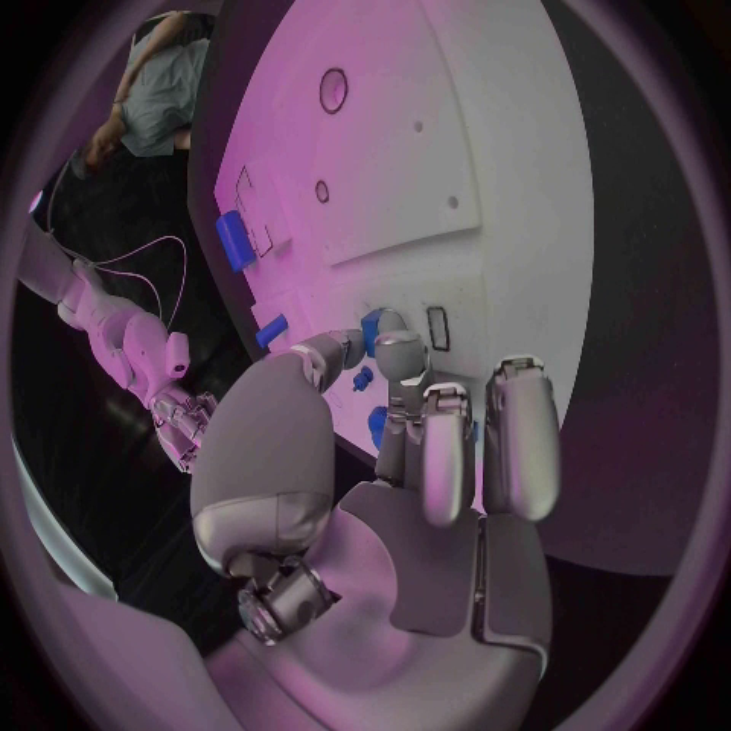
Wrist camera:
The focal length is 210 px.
Operator: If I drew a straight line from point (229,166) to point (373,215), how long would it be? Answer in centimetres. A rough figure will do. Number only.
Robot: 23
Operator: If I drew a straight line from point (515,241) to point (378,197), how long would it be? Answer in centimetres. A rough figure will do. Number only.
Robot: 8
Operator: If I drew a straight line from point (375,180) to point (314,160), how long would it be? Answer in centimetres. A rough figure will do. Number only.
Robot: 5
